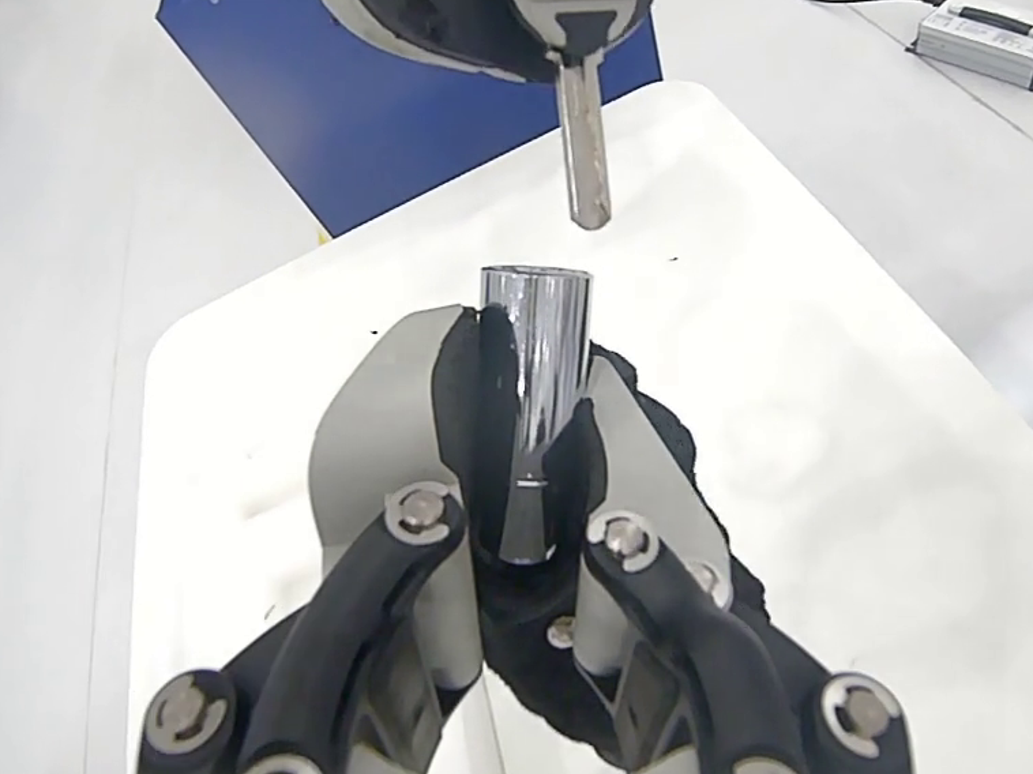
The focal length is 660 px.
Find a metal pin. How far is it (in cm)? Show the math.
Location: (578, 81)
Edge pixels: (575, 63), (591, 230)
Span in the image = √((591 - 575)² + (230 - 63)²) = 168 px
Real span ≈ 2.7 cm
Depth = focal length × real span / span in the image = 660 × 2.7 / 168 = 10.6 cm
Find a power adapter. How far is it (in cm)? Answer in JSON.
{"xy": [984, 36], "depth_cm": 125.4}
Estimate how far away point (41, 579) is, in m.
1.343
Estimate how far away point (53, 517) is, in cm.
143.1
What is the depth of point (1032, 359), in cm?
64.8
